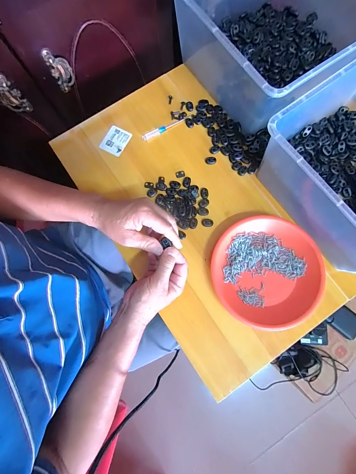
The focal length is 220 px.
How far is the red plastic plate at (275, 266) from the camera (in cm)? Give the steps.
Edges: (267, 215), (267, 330)
Actual span across the view ≈ 20.8 cm
Span in pixels = 330 - 215 = 115 px
Depth = focal length · actual span / span in pixels = 220 · 20.8 / 115 = 39.8 cm
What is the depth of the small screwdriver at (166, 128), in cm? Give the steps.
Edges: (142, 139), (185, 119)
Actual span across the view ≈ 10.1 cm
Span in pixels = √((185 - 142)² + (139 - 119)²) = 47 px
Depth = focal length · actual span / span in pixels = 220 · 10.1 / 47 = 47.3 cm
